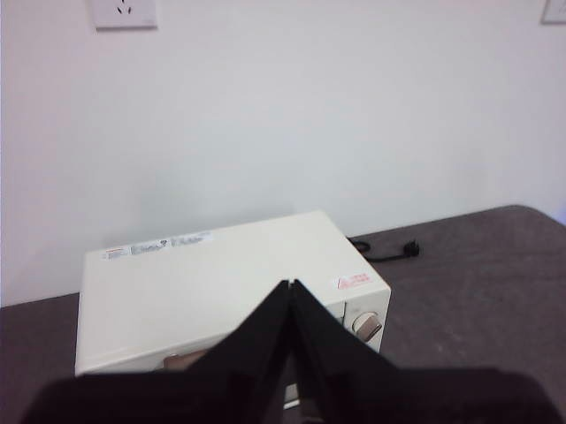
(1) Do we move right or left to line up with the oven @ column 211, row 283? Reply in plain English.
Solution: My answer: left.
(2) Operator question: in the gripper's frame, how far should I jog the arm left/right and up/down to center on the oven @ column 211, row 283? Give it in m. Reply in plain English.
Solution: It's 0.098 metres to the left and 0.187 metres down.
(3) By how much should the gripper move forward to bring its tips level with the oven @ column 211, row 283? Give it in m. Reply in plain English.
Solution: About 0.334 metres, forward only.
